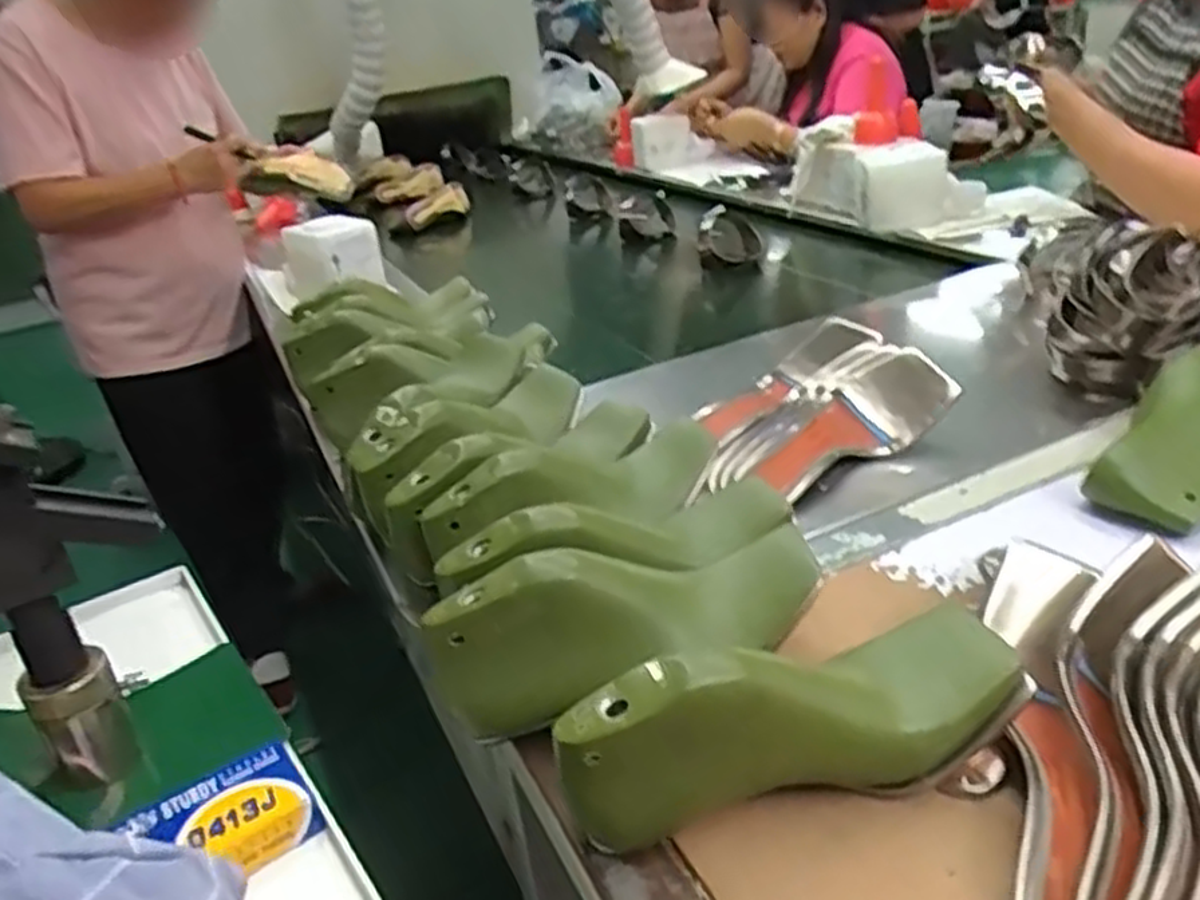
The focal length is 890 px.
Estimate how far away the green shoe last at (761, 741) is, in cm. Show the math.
Opposite edges: (561, 774), (1024, 672)
True size ≈ 23.7 cm
Size in pixels = √((1024 - 561)² + (774 - 672)²) = 474 px
Depth = focal length · true size / size in pixels = 890 · 23.7 / 474 = 44.5 cm
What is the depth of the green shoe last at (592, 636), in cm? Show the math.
Opposite edges: (432, 674), (808, 544)
True size ≈ 22.8 cm
Size in pixels = √((808 - 432)² + (674 - 544)²) = 398 px
Depth = focal length · true size / size in pixels = 890 · 22.8 / 398 = 51.0 cm
